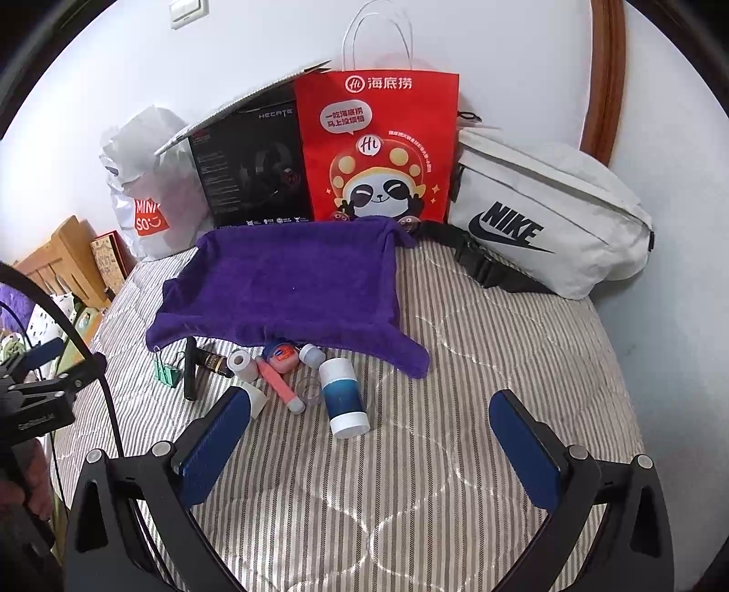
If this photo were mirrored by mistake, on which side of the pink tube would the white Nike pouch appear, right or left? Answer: Left.
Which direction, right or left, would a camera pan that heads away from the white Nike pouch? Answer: Left.
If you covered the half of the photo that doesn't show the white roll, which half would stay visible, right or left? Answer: Left.
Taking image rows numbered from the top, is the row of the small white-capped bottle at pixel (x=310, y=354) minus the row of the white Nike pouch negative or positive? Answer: Positive.
